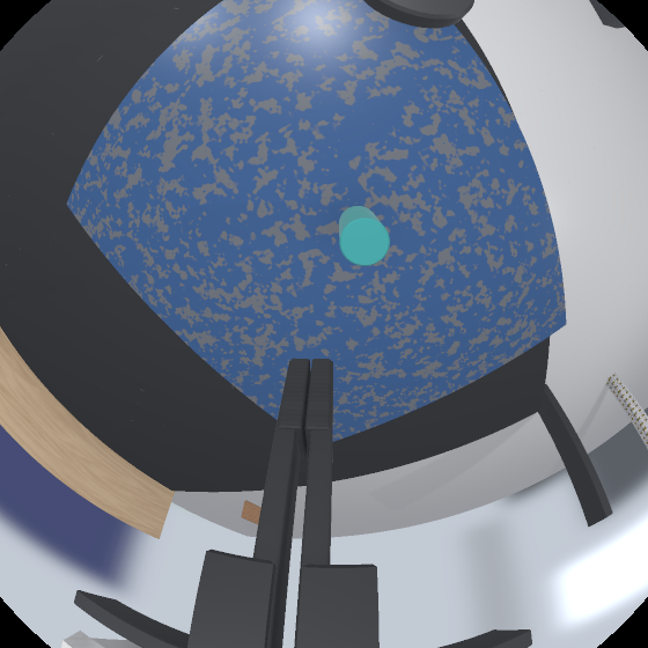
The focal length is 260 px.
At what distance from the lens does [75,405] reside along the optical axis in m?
0.399

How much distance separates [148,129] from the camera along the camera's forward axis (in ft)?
0.466

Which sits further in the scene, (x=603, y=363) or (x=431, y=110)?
(x=603, y=363)

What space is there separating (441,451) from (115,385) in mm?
550

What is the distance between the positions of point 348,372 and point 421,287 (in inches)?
4.55

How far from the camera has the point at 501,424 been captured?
1.094 feet

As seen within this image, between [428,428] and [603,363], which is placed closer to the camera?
[428,428]

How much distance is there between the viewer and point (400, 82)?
12.6 cm

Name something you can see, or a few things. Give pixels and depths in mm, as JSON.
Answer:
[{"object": "cylinder", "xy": [362, 236], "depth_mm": 142}]

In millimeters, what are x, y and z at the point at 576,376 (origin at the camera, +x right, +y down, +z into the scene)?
(1883, 392, 1291)

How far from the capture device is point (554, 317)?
222 millimetres

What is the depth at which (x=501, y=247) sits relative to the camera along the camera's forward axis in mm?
188

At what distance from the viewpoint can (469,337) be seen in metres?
0.242

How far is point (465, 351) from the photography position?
0.827 feet

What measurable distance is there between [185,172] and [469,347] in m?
0.313

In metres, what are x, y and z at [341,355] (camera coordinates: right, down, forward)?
(0.018, 0.032, 0.261)

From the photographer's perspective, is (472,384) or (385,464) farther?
(385,464)

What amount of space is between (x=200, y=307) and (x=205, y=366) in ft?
0.270
